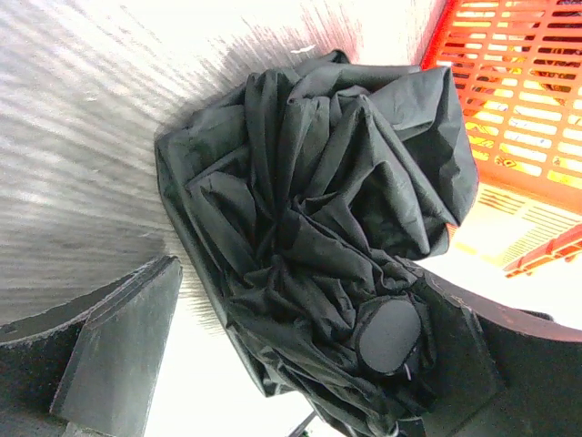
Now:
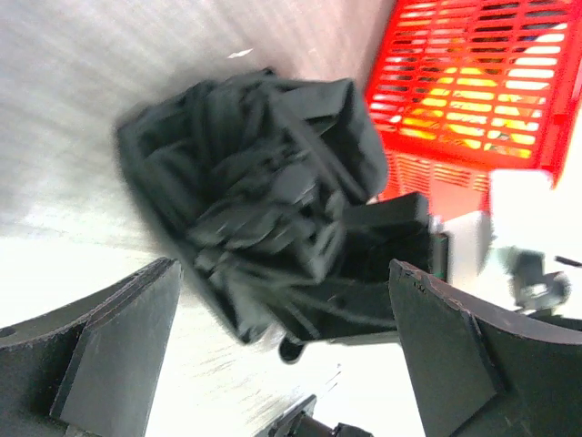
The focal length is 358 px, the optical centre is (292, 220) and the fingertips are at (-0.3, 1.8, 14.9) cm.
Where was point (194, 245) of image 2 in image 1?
[238, 313]
